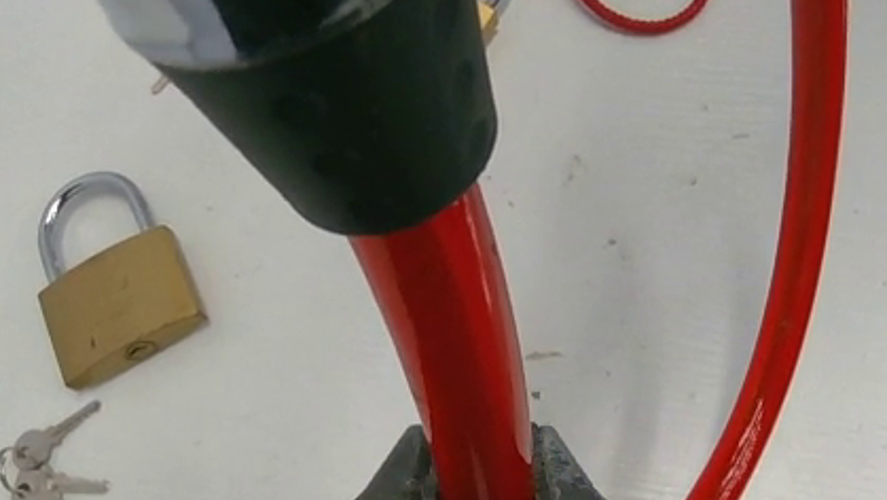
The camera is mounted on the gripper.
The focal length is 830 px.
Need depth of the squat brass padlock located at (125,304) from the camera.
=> 35.9 centimetres
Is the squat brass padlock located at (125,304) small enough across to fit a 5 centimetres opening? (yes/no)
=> no
